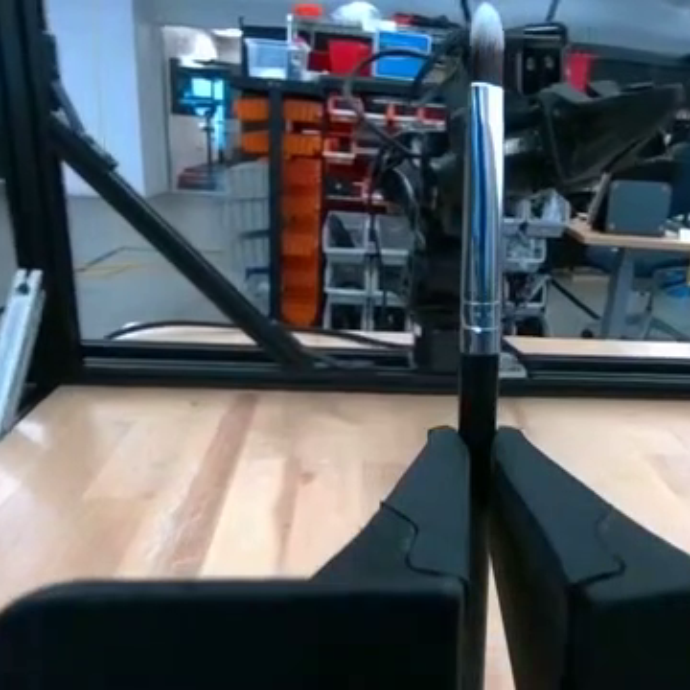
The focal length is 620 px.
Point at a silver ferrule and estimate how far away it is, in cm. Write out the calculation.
Position in the image: (483, 133)
Edges: (480, 353), (484, 83)
Apparent size = √((484 - 480)² + (353 - 83)²) = 270 px
Actual size ≈ 4.3 cm
Depth = focal length × actual size / apparent size = 620 × 4.3 / 270 = 9.9 cm
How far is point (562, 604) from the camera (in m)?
0.06
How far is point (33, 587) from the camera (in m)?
0.33
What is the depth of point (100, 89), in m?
4.44
